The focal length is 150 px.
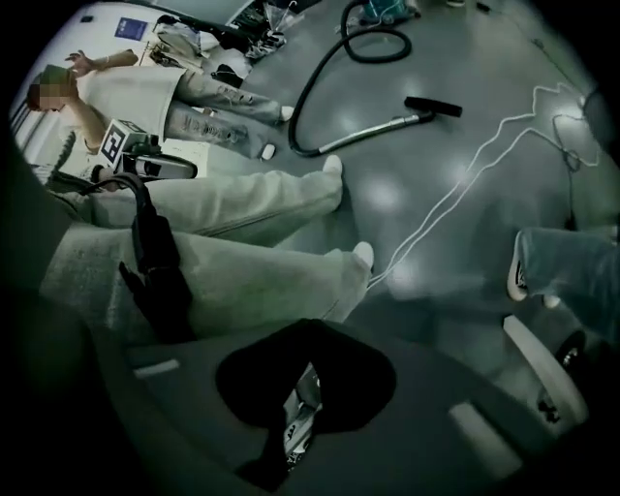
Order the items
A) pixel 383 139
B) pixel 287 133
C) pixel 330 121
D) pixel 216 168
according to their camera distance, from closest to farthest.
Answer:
1. pixel 383 139
2. pixel 330 121
3. pixel 287 133
4. pixel 216 168

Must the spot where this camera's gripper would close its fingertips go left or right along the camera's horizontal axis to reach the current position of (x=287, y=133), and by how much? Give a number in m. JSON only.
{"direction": "left", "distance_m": 0.161}

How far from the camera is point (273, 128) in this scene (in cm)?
93.7

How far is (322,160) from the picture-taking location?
28.84 inches

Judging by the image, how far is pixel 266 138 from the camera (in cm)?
98.3

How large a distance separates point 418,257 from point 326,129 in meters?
0.828

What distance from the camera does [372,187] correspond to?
62.1 centimetres

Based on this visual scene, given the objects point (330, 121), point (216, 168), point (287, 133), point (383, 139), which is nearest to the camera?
point (383, 139)

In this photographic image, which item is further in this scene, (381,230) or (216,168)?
(216,168)

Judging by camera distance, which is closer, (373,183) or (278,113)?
(373,183)

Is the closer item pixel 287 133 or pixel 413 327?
pixel 413 327

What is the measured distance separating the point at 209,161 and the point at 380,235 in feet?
8.245

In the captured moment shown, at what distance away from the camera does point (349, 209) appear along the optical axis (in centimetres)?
69.7

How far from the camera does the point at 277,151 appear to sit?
3.033 feet

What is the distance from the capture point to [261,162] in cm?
103.6

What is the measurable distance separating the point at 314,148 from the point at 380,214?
1.772ft

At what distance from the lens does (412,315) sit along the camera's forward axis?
56.4 cm

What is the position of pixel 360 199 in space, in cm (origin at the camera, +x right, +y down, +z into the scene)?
(23.7, -23.5, 65.9)

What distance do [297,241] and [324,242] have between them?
184 millimetres

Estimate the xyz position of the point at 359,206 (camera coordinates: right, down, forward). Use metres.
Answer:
(0.233, -0.199, 0.667)

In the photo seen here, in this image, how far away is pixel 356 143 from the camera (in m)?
0.632

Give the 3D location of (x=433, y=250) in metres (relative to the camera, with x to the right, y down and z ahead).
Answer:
(0.505, 0.008, 0.503)

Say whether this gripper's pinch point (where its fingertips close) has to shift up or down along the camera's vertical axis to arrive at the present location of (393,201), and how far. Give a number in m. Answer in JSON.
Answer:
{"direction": "up", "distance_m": 0.261}

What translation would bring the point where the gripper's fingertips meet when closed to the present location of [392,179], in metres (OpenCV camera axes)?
(0.368, -0.357, 0.458)

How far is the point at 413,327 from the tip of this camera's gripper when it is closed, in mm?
741

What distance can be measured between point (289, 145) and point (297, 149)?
16.0 cm

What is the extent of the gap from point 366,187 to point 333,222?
238mm
